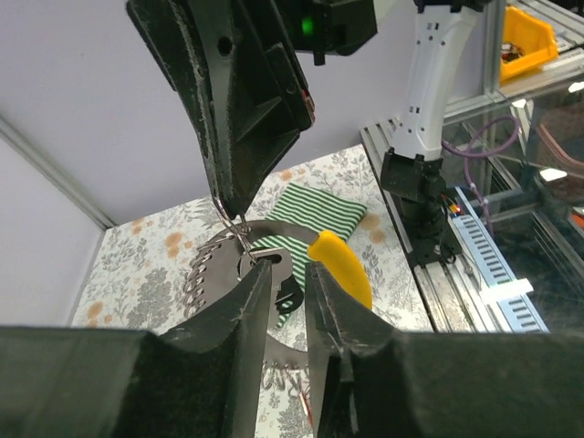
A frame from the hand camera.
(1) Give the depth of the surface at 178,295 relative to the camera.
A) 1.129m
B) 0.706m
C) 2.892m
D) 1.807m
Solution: B) 0.706m
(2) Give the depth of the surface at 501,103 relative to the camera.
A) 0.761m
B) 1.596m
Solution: A) 0.761m
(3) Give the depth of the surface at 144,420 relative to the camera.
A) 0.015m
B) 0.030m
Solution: B) 0.030m
